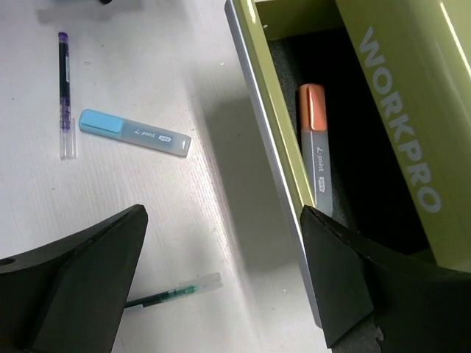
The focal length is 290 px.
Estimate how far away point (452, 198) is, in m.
0.170
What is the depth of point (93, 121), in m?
0.298
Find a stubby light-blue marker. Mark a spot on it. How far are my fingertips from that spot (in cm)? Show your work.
Where the fingertips would meet: at (223, 213), depth ≈ 14.9 cm
Stubby light-blue marker: at (97, 123), depth ≈ 29.9 cm
Ahead = object depth - fingertip depth = 29.9 - 14.9 = 15.0 cm
Right of the fingertips ≈ -13.8 cm
Down from the fingertips ≈ -7.7 cm
Total distance = √(ahead² + right² + down²) = √(15.0² + (-13.8)² + (-7.7)²) = 21.8 cm
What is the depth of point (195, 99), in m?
0.335
